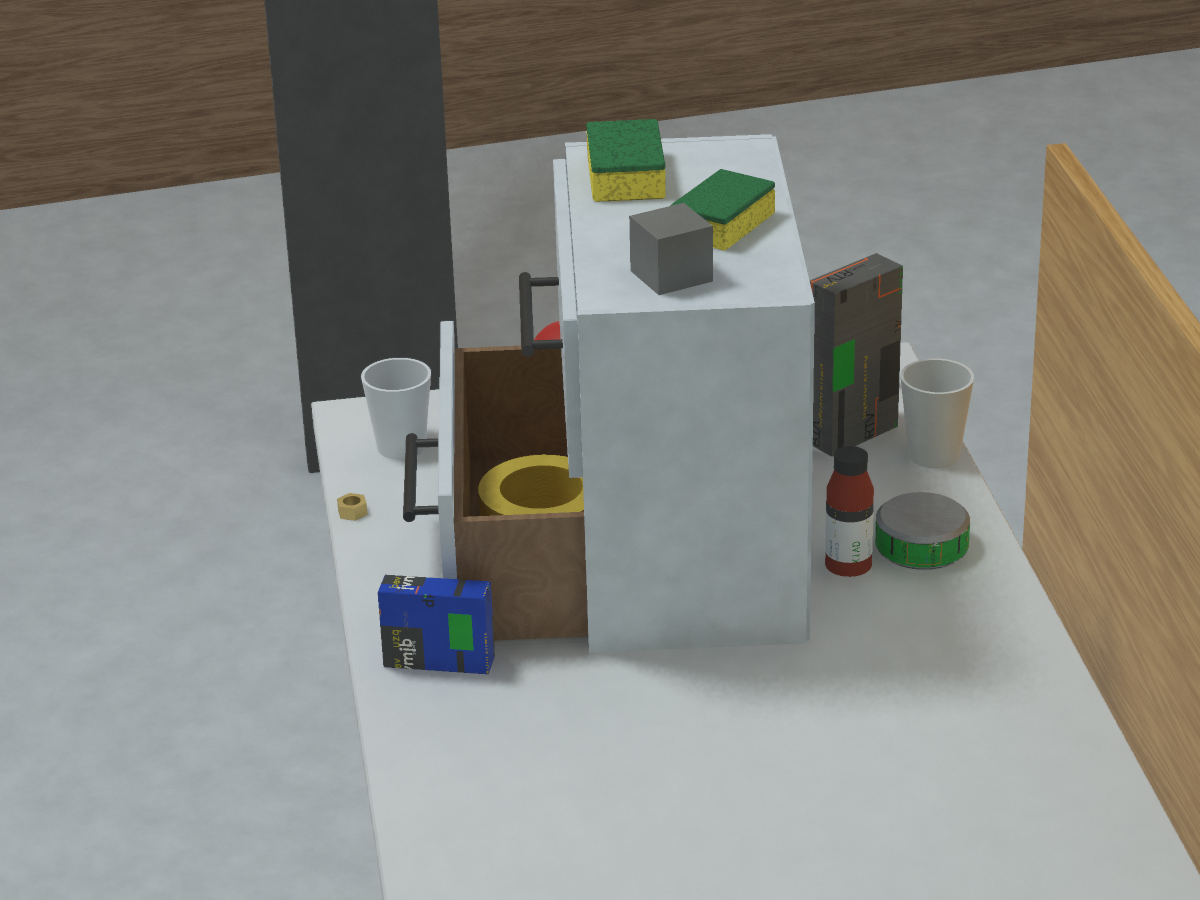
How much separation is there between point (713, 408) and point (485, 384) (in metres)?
0.397

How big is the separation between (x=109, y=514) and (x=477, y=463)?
1.735 metres

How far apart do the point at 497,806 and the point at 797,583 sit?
0.341 meters

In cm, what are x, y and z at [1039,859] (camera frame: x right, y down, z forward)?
(34.0, 31.6, 216.0)

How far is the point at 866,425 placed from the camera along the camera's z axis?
2.707 meters

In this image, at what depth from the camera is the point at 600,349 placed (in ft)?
7.440

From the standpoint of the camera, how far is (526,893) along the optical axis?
7.023 feet

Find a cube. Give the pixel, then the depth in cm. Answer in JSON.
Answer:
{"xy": [671, 248], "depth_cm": 226.2}

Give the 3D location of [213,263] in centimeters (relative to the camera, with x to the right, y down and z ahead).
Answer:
(-69.5, -33.5, 502.7)

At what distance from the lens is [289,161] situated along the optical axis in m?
4.109

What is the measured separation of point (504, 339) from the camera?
4.748 metres

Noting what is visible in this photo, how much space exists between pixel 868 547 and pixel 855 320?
0.248m

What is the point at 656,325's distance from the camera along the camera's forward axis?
2259 mm

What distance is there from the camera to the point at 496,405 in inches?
104.43

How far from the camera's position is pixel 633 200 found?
2.434 meters

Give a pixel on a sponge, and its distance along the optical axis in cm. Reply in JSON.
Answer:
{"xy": [626, 160], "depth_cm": 242.5}

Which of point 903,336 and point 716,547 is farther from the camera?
point 903,336

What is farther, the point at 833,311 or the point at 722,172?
the point at 833,311

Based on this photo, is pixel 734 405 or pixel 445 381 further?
pixel 445 381
